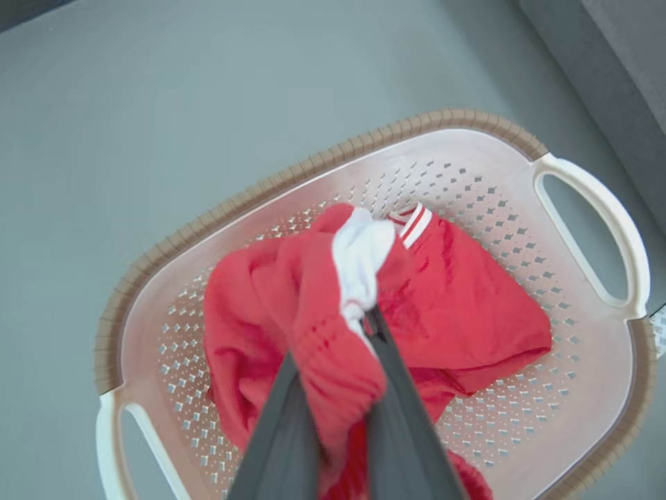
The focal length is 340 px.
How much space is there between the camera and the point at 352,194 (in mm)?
263

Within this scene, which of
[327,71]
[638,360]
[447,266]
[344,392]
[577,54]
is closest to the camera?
[344,392]

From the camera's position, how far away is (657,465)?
0.305m

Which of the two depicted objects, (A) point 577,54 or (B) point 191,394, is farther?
(A) point 577,54

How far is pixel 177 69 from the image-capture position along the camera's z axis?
369 millimetres

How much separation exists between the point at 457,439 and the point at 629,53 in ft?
1.111

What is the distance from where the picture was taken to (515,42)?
16.28 inches

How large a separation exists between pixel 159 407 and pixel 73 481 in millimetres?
208

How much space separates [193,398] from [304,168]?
173mm

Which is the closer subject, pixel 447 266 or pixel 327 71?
pixel 447 266

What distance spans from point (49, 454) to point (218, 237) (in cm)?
28.9

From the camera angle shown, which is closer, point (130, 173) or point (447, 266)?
point (447, 266)

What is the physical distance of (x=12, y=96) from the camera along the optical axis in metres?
0.345

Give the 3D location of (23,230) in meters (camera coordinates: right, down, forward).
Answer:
(-0.308, -0.020, 0.325)

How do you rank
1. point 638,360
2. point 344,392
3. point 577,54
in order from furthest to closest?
point 577,54 → point 638,360 → point 344,392

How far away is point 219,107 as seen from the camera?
0.366 meters

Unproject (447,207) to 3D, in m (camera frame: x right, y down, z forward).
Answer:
(0.098, -0.037, 0.290)

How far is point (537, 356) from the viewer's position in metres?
0.254

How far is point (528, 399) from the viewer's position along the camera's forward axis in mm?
243

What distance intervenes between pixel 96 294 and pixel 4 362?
0.106m

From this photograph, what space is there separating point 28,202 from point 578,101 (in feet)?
2.026

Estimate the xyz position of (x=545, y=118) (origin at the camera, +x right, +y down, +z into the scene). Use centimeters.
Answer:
(25.0, -15.5, 39.7)

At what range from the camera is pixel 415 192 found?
0.289m
